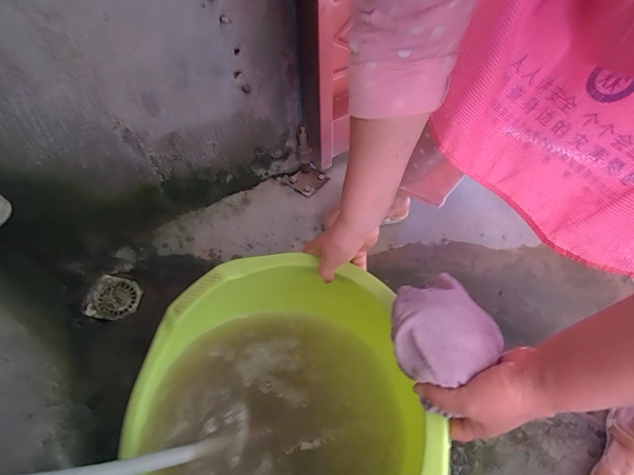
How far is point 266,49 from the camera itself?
2.177 ft

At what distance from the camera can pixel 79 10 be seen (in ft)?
1.52

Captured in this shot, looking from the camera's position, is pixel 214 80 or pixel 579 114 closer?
pixel 579 114

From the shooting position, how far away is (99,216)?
2.244 feet

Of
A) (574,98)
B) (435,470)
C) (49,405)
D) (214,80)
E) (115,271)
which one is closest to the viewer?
(435,470)

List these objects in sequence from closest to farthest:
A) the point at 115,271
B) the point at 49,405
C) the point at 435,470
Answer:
the point at 435,470, the point at 49,405, the point at 115,271

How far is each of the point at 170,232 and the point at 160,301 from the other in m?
0.17

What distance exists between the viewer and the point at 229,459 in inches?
16.52

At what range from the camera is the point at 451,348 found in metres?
0.29

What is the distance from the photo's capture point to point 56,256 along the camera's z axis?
67.2cm

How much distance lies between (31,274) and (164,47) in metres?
0.51

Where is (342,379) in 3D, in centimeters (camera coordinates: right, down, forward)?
(4.1, 22.9, 52.8)

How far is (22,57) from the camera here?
1.521ft

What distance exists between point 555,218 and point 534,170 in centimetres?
8.0

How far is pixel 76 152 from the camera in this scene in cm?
59.0

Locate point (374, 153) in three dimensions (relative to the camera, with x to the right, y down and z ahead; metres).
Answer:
(0.060, -0.089, 0.344)

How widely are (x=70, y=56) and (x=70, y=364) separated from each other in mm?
510

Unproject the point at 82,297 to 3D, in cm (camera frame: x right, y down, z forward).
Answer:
(-55.1, 14.1, 76.8)

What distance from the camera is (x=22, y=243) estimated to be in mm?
588

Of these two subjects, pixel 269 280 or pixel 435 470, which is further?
pixel 269 280

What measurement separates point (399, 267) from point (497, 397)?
530 millimetres

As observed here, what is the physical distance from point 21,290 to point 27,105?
0.37 meters

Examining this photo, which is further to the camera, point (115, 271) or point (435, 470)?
point (115, 271)
